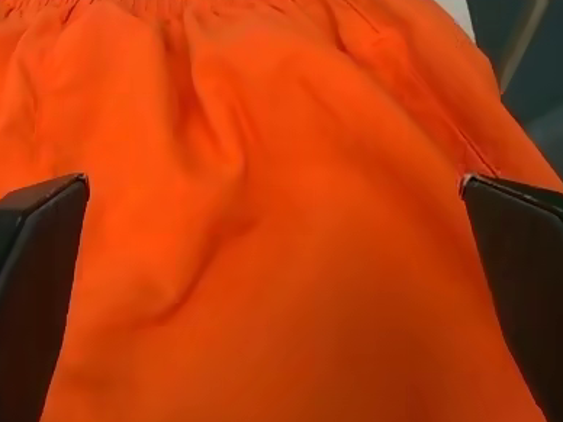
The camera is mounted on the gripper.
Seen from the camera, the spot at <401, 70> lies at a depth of 0.237 metres.
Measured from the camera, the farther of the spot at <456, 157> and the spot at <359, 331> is the spot at <456, 157>.
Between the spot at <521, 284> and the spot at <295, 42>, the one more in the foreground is the spot at <521, 284>.
